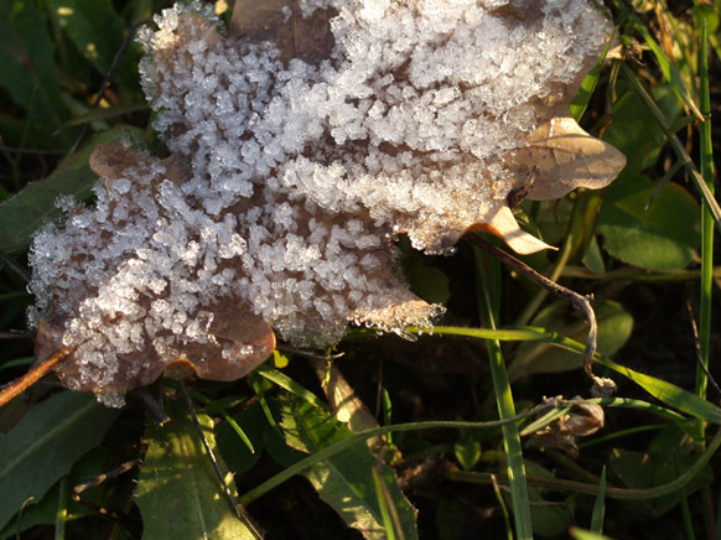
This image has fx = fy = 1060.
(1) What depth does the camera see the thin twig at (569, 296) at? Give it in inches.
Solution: 5.3 in
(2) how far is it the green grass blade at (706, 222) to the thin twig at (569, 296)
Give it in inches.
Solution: 0.9 in
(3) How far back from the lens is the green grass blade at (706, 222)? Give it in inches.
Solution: 5.5 in
